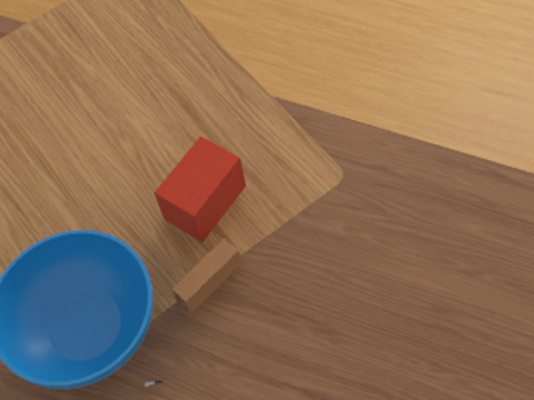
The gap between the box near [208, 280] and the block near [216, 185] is 3 centimetres.
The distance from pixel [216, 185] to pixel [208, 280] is 10 centimetres.
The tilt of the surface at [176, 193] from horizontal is 1°.
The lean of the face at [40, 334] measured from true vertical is 57°.
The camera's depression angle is 62°.
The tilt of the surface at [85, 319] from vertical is 90°.
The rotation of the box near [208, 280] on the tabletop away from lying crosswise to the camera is 46°.
